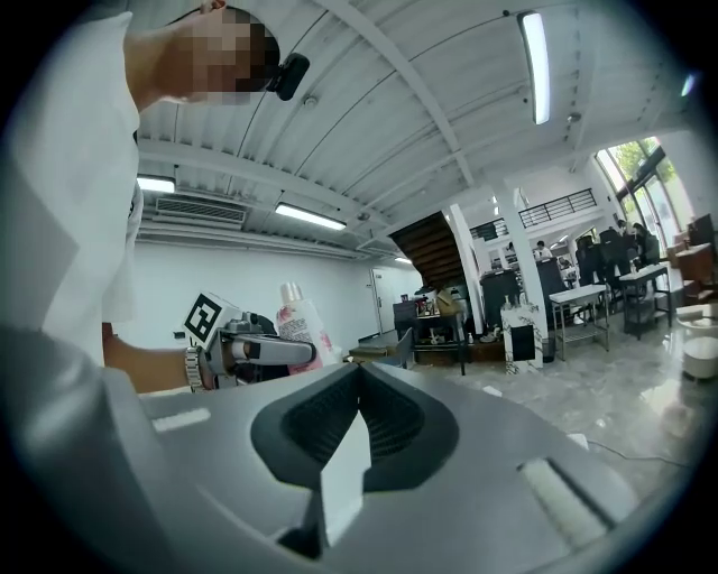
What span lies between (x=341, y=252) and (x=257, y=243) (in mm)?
1859

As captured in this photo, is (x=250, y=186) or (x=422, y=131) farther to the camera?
(x=250, y=186)

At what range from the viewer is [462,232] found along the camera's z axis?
3.05 m

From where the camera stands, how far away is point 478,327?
238.2cm

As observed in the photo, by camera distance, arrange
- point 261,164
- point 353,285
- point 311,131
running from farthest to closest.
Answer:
1. point 353,285
2. point 261,164
3. point 311,131

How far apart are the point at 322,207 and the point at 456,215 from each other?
8.484ft

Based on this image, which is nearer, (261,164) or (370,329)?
(261,164)

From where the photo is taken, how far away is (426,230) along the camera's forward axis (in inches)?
137.82

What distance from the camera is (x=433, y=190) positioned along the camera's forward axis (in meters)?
2.61

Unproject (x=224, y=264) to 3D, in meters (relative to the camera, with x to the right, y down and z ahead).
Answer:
(-2.367, -0.329, 2.523)

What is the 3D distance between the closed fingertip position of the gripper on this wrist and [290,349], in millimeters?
112

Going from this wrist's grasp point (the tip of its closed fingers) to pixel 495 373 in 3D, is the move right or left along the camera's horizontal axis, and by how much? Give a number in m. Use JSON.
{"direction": "right", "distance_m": 1.713}

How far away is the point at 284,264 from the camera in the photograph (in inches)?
131.12

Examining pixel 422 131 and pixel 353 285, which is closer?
pixel 422 131

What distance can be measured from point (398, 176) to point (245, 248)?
2883 millimetres

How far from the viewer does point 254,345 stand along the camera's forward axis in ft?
0.58

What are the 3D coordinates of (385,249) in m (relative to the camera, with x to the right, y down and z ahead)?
(0.729, -0.938, 4.688)

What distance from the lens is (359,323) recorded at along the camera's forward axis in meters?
4.44

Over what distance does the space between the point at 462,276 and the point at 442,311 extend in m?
2.11

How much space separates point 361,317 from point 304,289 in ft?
5.84

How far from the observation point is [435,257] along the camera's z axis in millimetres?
4032

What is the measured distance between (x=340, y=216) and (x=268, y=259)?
163.8 centimetres

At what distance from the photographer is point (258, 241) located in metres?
2.67

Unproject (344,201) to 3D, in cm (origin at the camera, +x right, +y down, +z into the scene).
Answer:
(-22.7, -128.2, 251.0)

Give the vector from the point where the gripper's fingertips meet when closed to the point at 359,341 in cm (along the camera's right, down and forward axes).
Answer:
(1.0, 148.5, 419.0)

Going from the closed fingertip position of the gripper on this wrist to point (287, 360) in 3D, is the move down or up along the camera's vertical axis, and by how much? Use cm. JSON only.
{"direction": "down", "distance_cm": 3.9}

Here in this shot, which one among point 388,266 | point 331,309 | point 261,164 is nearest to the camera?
point 261,164
